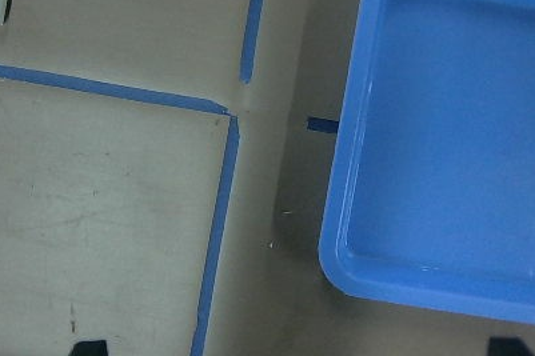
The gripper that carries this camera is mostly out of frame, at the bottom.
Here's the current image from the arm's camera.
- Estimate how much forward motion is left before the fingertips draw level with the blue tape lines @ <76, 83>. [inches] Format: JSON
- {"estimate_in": 13.2}
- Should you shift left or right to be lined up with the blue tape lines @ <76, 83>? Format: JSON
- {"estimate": "left"}
